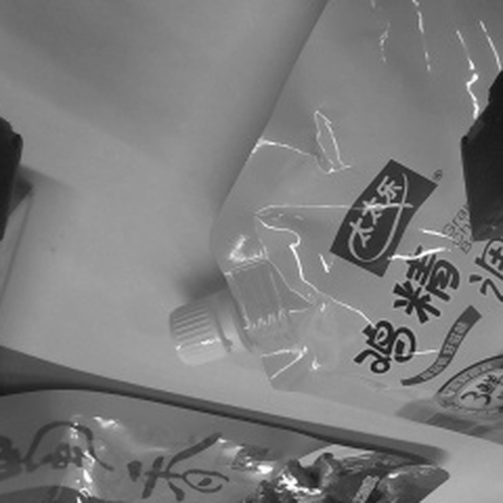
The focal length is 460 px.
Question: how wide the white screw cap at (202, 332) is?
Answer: 2.2 centimetres

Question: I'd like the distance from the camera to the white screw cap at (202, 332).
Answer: 14.0 centimetres

